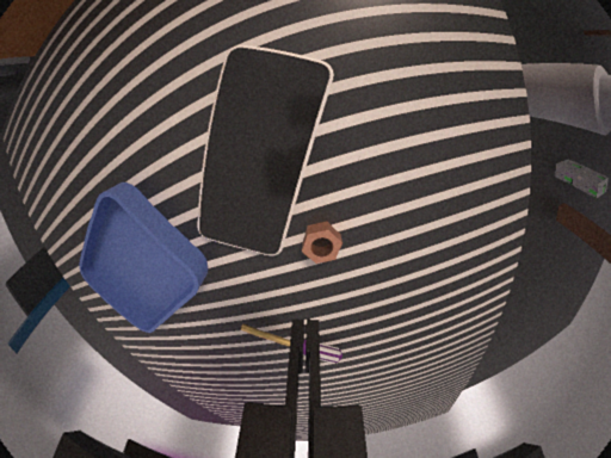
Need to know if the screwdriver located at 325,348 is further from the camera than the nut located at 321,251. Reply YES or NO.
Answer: YES.
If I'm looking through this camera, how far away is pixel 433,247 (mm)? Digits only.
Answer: 179
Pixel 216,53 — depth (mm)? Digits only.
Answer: 112
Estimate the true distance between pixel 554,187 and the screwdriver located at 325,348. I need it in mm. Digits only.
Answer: 2152
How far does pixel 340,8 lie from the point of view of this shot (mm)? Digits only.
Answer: 98
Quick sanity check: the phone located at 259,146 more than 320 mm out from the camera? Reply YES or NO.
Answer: NO.
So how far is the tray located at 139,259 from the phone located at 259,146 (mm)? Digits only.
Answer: 169
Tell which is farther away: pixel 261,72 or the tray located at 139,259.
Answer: tray located at 139,259
